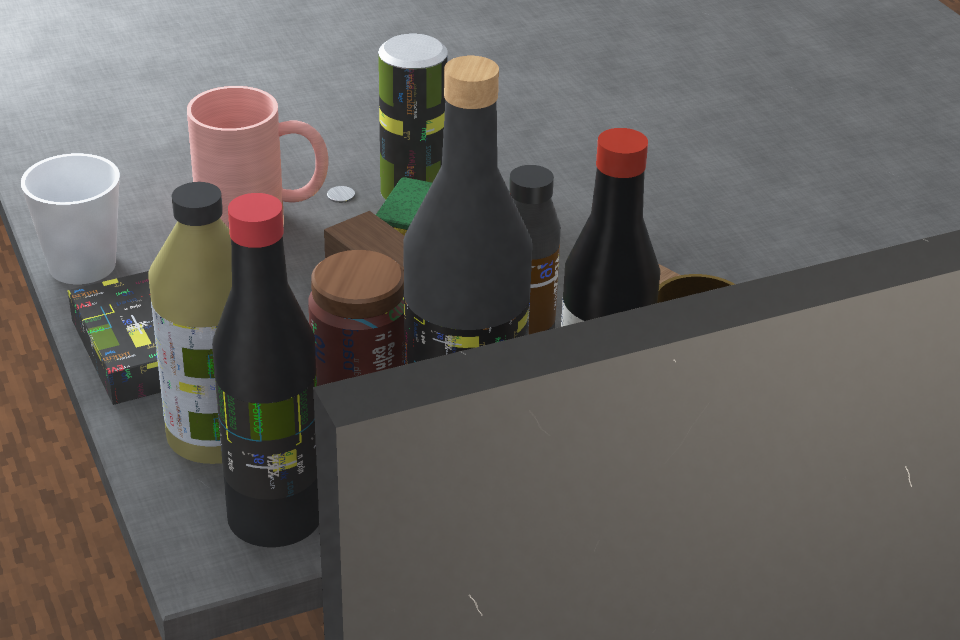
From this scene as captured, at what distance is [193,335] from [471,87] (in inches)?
10.13

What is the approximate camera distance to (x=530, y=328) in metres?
1.23

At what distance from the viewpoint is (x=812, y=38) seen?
165.1 cm

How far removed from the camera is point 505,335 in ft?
3.36

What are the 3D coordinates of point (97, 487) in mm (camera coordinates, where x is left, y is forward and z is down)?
(527, 2391, 231)

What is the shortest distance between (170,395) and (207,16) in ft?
2.10

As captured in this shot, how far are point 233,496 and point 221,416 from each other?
5.9cm

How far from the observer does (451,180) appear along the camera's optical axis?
38.68 inches

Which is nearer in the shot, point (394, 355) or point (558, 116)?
point (394, 355)

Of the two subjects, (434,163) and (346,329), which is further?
(434,163)

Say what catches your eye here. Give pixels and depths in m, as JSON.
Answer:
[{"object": "mug", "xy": [246, 147], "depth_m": 1.294}, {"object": "cup", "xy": [76, 225], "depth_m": 1.261}]

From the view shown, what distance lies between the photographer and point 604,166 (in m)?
1.03

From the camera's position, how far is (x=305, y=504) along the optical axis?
3.510 feet

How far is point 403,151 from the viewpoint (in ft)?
4.45

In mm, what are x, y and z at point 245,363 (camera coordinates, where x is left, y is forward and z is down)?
(134, 996, 25)

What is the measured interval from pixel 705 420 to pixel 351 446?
123 mm

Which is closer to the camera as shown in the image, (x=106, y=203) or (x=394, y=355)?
(x=394, y=355)

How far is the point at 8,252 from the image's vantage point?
9.337ft
